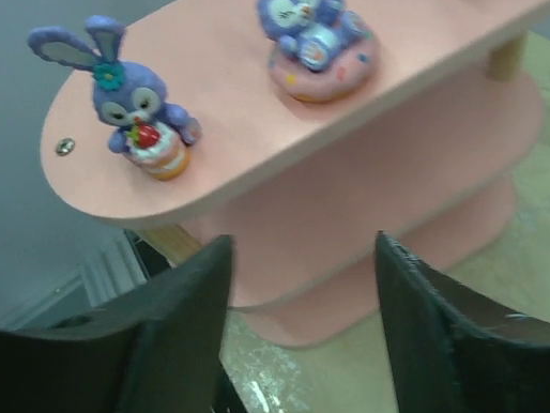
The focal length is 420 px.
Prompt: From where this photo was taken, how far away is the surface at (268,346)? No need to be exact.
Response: 54 cm

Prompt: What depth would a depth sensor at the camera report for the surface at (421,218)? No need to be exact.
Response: 36 cm

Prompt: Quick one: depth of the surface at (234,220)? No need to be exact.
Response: 41 cm

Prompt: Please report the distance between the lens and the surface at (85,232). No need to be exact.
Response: 66 cm

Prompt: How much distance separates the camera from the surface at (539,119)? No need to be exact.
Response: 37 cm

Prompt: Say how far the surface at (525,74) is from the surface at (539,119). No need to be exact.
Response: 6 cm

